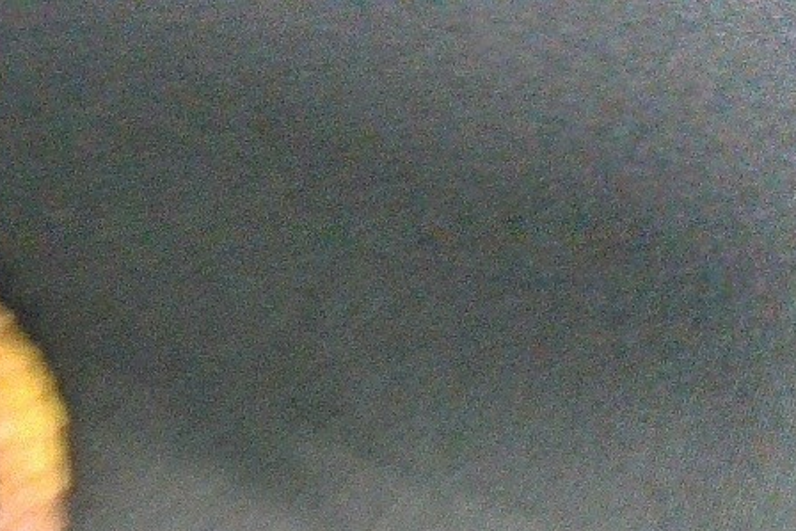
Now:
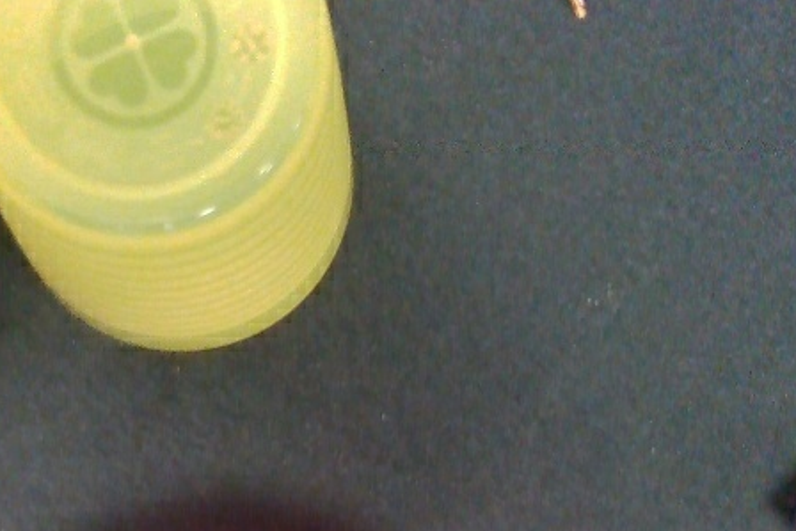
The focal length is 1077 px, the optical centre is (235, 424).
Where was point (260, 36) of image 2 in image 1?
out of view
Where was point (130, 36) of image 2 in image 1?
out of view
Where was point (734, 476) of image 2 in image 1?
out of view
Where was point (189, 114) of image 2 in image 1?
out of view
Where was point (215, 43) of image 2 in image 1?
out of view
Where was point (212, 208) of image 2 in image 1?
out of view
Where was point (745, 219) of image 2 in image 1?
out of view
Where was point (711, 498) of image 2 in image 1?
out of view
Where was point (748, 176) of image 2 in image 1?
out of view
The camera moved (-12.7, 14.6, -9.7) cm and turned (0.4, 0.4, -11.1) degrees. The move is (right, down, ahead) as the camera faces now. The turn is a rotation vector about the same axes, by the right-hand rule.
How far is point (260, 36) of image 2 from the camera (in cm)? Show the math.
Same point in image 1: out of view, so can't triangulate
Depth by eye ≈ 15.3 cm
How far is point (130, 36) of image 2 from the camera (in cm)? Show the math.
Same point in image 1: out of view, so can't triangulate
Depth by eye ≈ 15.3 cm
